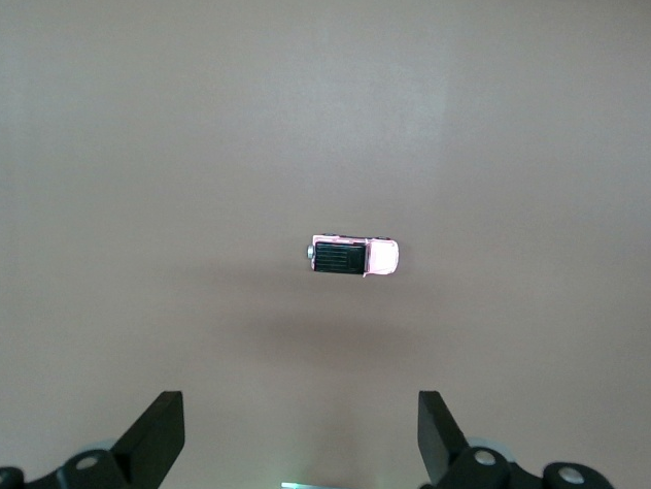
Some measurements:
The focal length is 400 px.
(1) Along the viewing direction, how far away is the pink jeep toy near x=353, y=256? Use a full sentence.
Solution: The camera is separated from the pink jeep toy near x=353, y=256 by 22.5 in.
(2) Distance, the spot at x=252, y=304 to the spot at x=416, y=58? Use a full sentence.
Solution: The distance from the spot at x=252, y=304 to the spot at x=416, y=58 is 16.8 in.
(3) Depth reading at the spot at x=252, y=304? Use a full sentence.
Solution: The spot at x=252, y=304 appears at a camera distance of 24.4 in.
